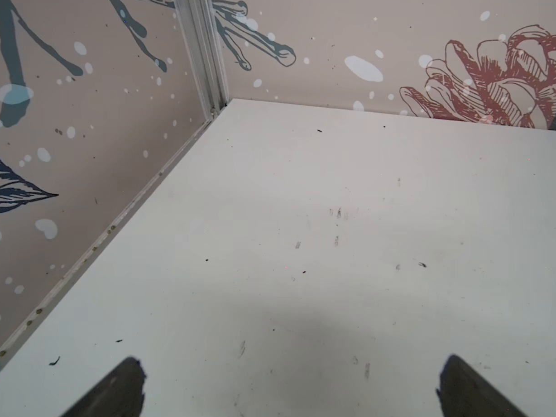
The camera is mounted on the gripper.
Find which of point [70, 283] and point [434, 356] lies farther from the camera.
point [70, 283]
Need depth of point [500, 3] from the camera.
37.1 centimetres
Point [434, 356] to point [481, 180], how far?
21.8 centimetres
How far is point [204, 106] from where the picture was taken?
57.8 centimetres
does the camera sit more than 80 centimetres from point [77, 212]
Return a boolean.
false
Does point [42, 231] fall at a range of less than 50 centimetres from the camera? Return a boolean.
true
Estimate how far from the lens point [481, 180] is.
35.3 centimetres
